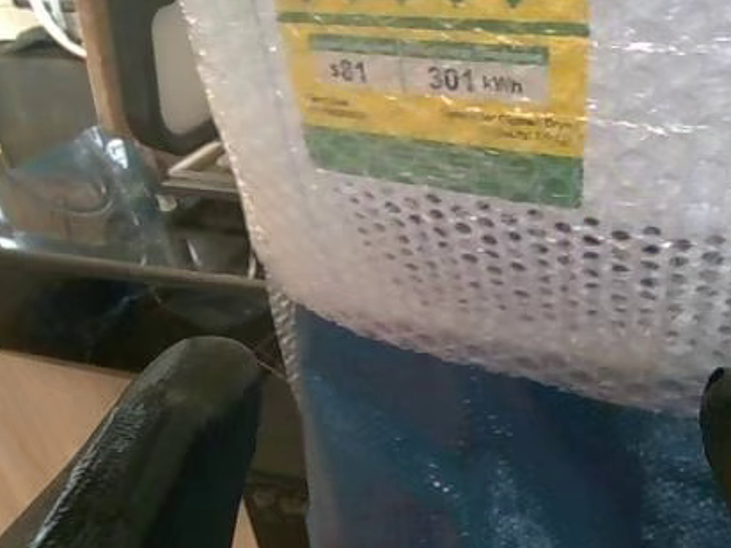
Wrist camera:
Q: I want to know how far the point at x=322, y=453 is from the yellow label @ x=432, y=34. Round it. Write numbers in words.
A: Twenty-one centimetres
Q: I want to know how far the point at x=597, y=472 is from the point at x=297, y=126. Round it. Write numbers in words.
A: Fifteen centimetres
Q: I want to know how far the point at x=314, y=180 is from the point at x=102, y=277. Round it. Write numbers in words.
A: Thirty-one centimetres
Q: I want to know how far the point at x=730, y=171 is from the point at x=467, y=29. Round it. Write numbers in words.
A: Seven centimetres
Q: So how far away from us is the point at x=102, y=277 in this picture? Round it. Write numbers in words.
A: Forty-eight centimetres
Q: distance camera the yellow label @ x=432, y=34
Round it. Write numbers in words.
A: Seventeen centimetres
